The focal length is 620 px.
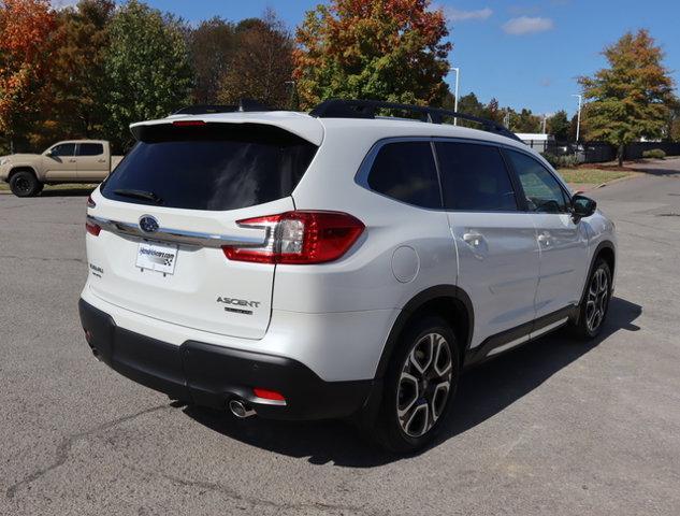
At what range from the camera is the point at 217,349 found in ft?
9.53

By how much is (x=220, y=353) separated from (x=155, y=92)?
28307 millimetres

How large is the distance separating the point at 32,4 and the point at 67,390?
23975 millimetres

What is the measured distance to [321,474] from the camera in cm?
324

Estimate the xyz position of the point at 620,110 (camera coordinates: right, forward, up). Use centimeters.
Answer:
(1589, 3538, 837)

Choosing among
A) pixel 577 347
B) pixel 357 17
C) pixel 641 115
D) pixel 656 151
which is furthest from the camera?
pixel 656 151

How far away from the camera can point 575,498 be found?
3076 millimetres

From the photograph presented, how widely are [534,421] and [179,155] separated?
2692 mm

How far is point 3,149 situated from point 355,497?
30.2m

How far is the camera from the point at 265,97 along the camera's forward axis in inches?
1564

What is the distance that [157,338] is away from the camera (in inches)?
122

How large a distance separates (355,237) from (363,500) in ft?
4.14

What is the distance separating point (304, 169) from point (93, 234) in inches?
59.0

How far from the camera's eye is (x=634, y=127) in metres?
35.2

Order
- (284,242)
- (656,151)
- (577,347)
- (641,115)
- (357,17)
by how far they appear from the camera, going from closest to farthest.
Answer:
(284,242) → (577,347) → (357,17) → (641,115) → (656,151)

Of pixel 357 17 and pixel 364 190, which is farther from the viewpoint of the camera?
pixel 357 17

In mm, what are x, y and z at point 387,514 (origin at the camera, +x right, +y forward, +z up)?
(218, 2883, -1183)

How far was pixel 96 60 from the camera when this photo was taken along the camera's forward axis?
30.8 m

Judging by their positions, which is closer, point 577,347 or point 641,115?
point 577,347

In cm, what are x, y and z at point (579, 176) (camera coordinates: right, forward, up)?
(1255, 3269, 425)

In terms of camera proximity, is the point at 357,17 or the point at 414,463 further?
the point at 357,17

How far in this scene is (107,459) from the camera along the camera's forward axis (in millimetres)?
3295

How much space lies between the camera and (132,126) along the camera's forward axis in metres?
3.72
